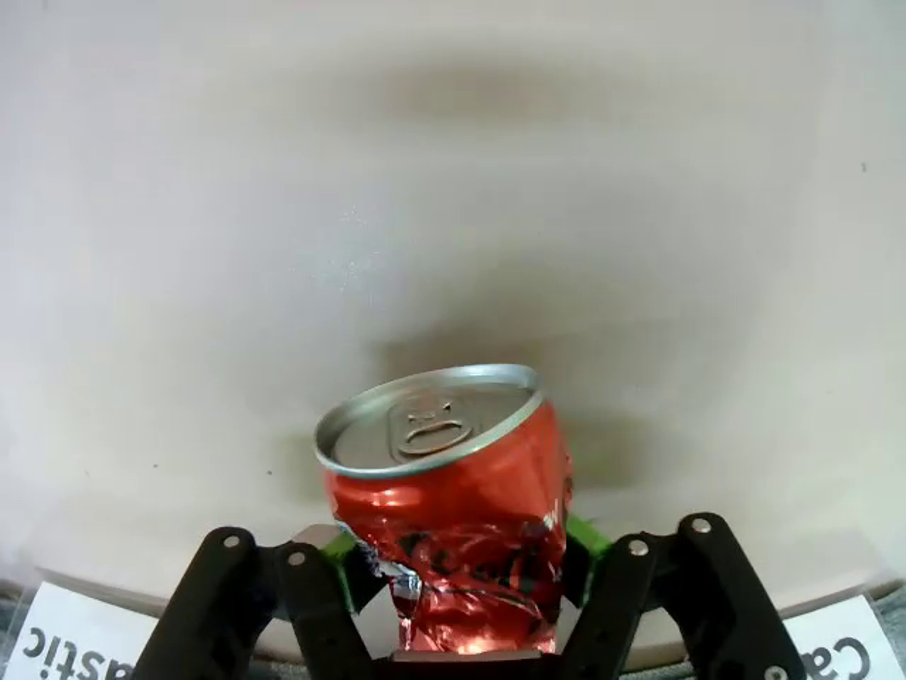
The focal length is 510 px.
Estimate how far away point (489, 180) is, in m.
0.136
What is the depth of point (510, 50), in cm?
12.5
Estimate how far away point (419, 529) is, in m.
0.109
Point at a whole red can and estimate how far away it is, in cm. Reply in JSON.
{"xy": [445, 461], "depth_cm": 10.6}
